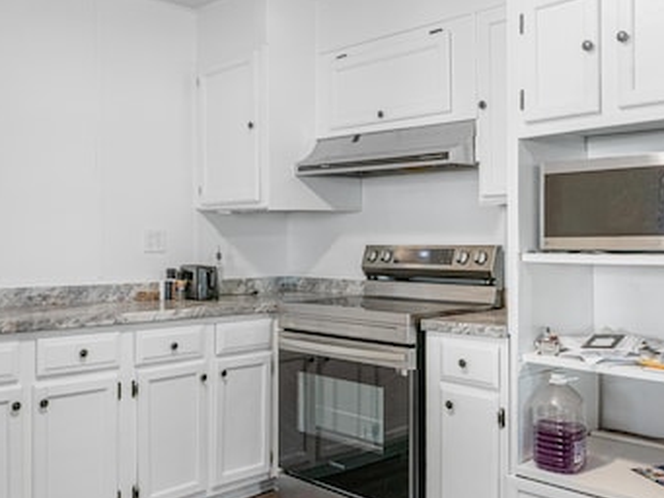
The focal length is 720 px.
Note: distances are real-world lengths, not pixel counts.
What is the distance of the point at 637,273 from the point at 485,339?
62cm

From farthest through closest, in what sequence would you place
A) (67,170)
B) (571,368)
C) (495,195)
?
(67,170) → (495,195) → (571,368)

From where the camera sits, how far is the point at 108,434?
2947mm

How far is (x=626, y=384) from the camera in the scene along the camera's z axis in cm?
272

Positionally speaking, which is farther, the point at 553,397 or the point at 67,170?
the point at 67,170

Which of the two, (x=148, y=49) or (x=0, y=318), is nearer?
(x=0, y=318)

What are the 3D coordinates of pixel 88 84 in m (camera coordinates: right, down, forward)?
(-1.19, -0.80, 3.54)

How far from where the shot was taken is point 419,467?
9.22 ft

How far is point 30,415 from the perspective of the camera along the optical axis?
2.73 metres

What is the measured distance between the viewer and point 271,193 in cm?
358

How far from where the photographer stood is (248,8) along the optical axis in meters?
3.65

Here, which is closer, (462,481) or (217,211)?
(462,481)

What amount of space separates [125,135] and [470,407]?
219 centimetres

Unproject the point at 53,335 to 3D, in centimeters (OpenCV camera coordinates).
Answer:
(-108, 34, 280)

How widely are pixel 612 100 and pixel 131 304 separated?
229cm

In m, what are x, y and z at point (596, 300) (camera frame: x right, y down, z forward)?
(1.03, 0.20, 2.80)

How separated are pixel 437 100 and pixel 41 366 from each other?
6.51 ft

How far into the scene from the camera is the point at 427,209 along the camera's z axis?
11.7 ft

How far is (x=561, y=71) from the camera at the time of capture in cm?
242

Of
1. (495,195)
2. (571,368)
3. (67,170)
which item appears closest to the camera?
(571,368)

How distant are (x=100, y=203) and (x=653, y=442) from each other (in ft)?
8.76

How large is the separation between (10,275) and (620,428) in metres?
2.66

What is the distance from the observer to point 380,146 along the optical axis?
3.33m
